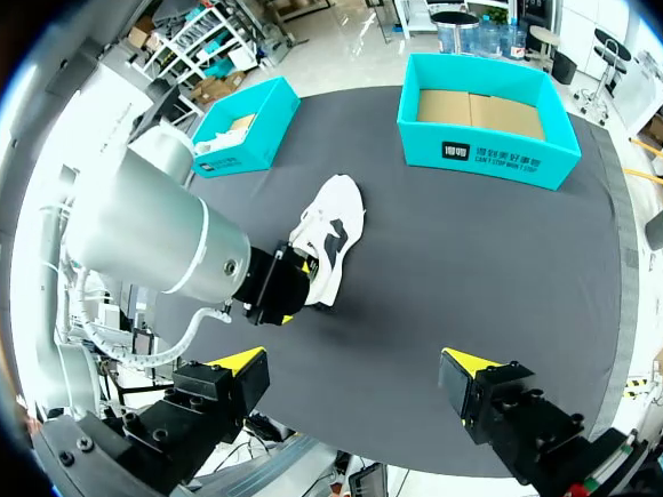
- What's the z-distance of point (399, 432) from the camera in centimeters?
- Point (399, 432) sits about 35.7 cm away.
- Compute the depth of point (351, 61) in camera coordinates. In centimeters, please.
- It's roughly 199.9 cm from the lens.
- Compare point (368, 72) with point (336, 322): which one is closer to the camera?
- The closer one is point (336, 322).
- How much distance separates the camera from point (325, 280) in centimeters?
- Somewhere near 45.9 cm.
